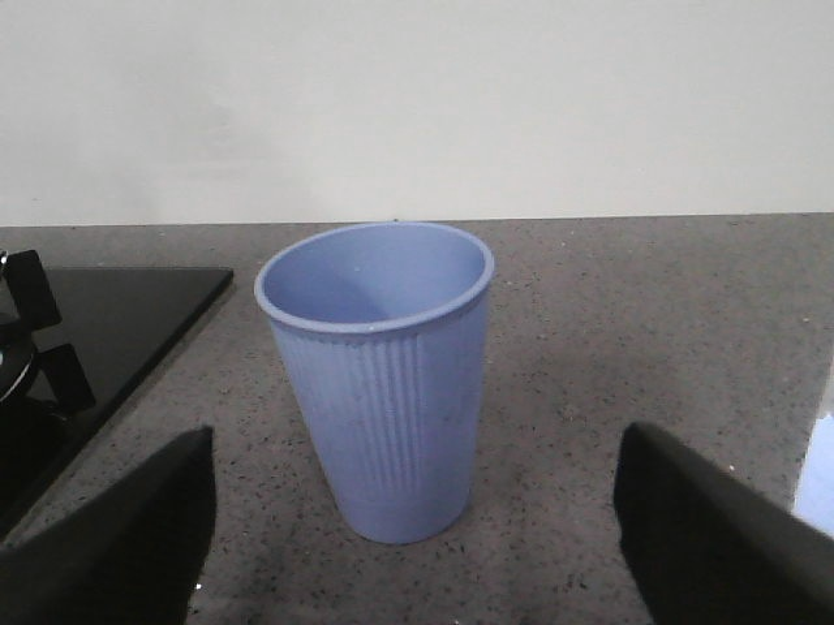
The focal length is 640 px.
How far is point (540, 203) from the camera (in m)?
0.520
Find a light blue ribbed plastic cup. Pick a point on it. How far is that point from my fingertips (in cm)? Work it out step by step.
Where the fingertips would meet: at (425, 472), depth ≈ 11.7 cm
Light blue ribbed plastic cup: at (374, 306), depth ≈ 26.6 cm
Ahead = object depth - fingertip depth = 26.6 - 11.7 = 14.9 cm
Right of the fingertips ≈ -2.0 cm
Down from the fingertips ≈ -2.9 cm
Straight-line distance = √(ahead² + right² + down²) = √(14.9² + (-2.0)² + (-2.9)²) = 15.3 cm
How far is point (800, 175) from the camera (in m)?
0.477
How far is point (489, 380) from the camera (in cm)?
33.6
